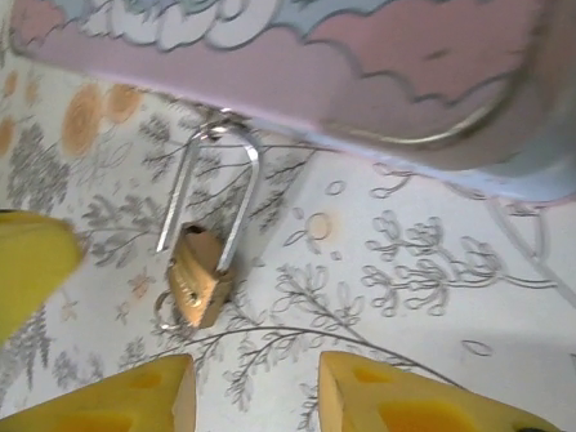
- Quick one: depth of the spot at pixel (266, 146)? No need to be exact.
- 185mm
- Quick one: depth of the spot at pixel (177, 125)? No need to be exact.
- 219mm
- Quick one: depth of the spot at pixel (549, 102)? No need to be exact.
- 74mm
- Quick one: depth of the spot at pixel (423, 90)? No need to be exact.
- 71mm
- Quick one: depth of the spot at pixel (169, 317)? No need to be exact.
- 206mm
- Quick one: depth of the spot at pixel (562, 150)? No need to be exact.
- 94mm
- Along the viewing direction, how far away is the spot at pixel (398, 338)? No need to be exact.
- 146mm
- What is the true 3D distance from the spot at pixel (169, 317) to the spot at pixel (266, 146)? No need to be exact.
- 81mm
